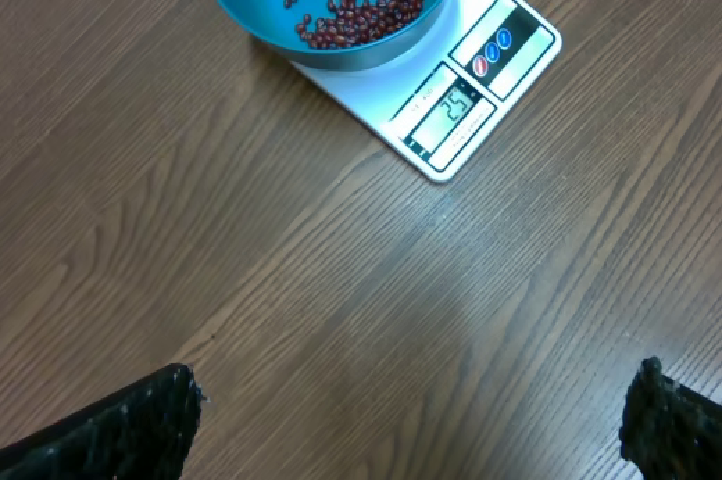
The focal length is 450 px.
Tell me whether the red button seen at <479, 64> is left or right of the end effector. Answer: right
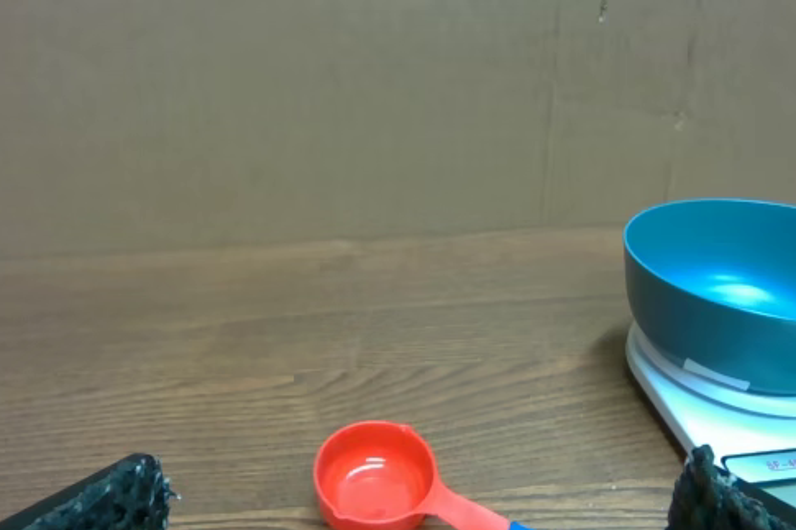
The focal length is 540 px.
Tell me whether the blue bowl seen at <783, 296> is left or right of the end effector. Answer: right
